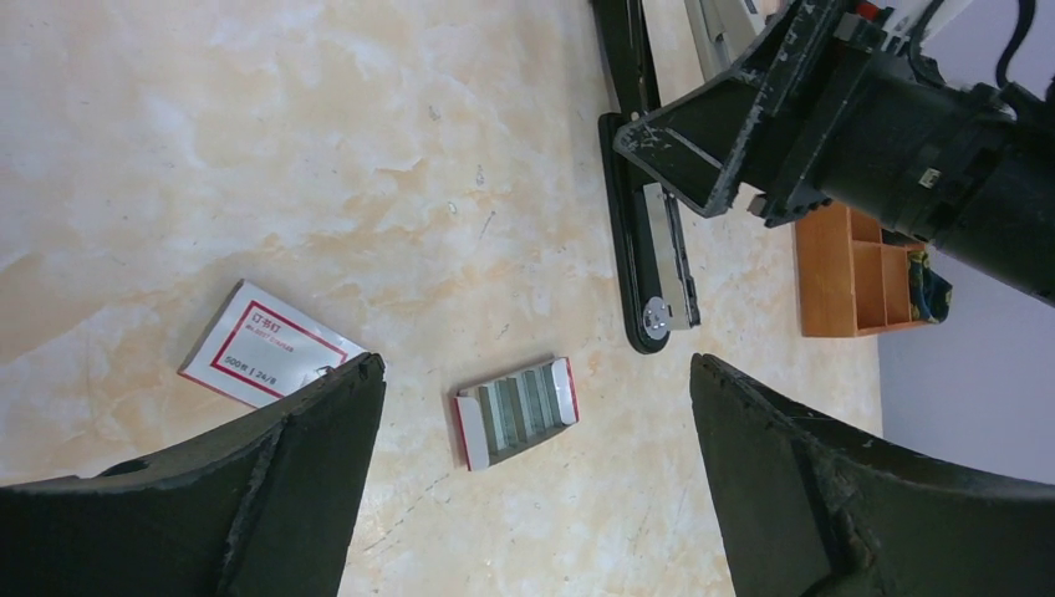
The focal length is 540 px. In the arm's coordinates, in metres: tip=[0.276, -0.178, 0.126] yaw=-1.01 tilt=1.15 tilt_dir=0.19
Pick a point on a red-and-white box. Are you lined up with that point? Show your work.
Red-and-white box: at (265, 351)
Spot straight below the gripper: (371, 371)
Error right in the picture ≈ -0.047 m
Error up in the picture ≈ 0.007 m
Picture right, in the arm's axes = (cos(yaw), sin(yaw)) = (cos(-1.01), sin(-1.01)) = (0.532, -0.847)
Picture up, in the arm's axes = (-sin(yaw), cos(yaw)) = (0.847, 0.532)
Move = error right × picture right + error up × picture up = -0.047 × (0.532, -0.847) + 0.007 × (0.847, 0.532) = (-0.019, 0.044) m
New position = tip + move = (0.276, -0.178) + (-0.019, 0.044) = (0.257, -0.134) m
Distance to move = √((-0.019)² + 0.044²) = 0.048 m
Lined up (within 0.02 m)? 0.048 ≥ 0.02, so no
